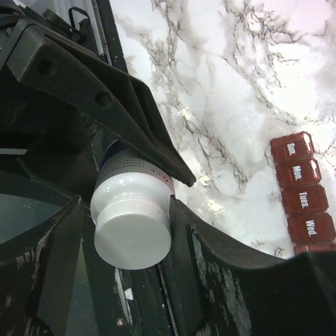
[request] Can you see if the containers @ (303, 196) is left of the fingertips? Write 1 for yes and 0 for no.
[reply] 0
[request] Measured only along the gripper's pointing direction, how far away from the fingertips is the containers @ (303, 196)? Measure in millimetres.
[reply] 77 mm forward.
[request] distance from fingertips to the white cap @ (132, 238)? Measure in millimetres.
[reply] 20 mm, roughly.
